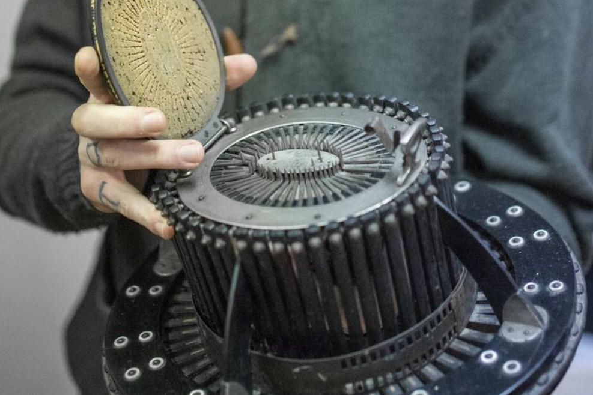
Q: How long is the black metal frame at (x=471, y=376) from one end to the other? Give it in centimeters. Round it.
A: Around 32 centimeters.
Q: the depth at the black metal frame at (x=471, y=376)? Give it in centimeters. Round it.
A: Around 70 centimeters.
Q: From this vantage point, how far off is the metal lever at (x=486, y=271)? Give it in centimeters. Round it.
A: Around 73 centimeters.
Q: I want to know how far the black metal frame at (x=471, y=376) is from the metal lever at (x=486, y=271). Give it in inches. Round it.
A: Around 3 inches.
